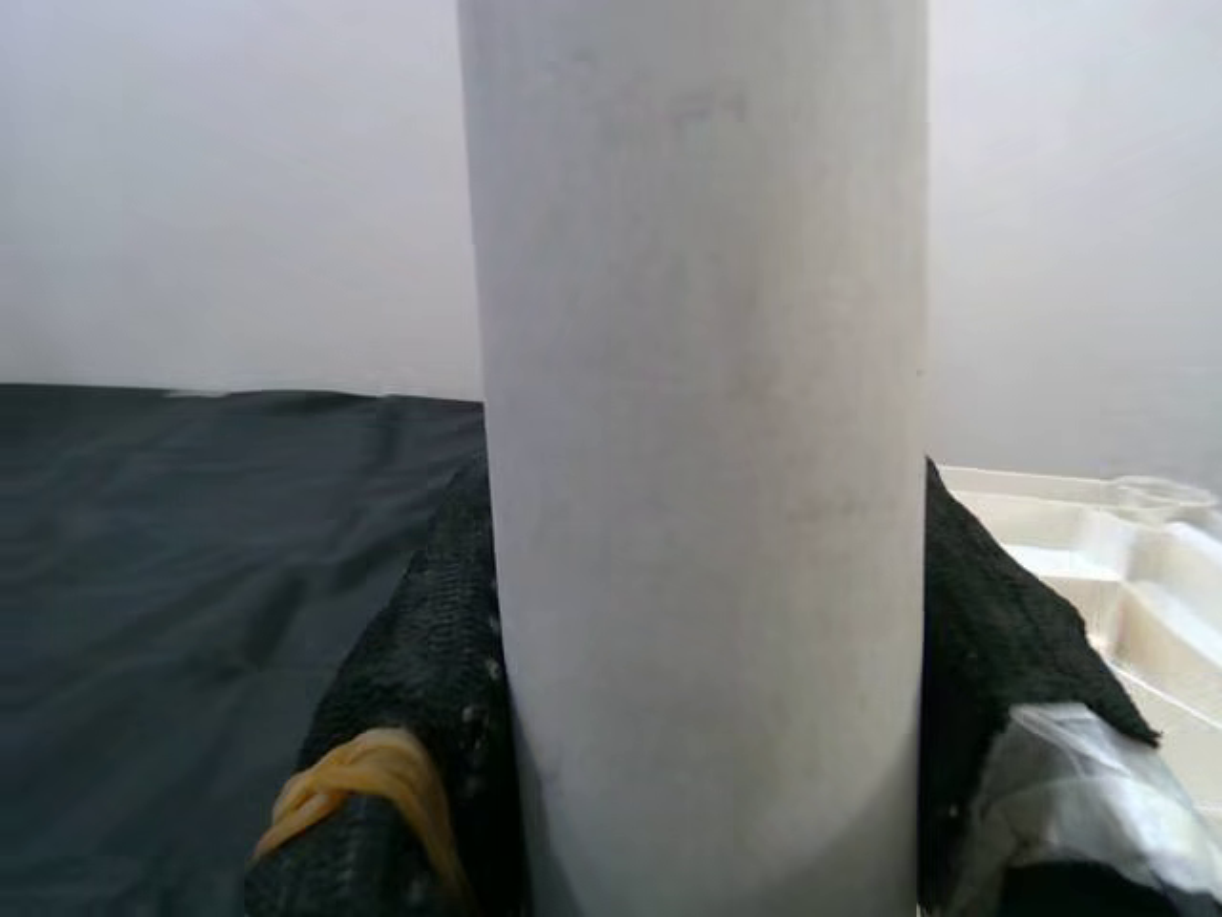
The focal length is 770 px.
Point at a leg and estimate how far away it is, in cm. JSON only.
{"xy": [695, 438], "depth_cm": 5.3}
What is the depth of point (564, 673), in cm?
5.7
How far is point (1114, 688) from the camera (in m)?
0.057
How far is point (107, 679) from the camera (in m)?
0.294
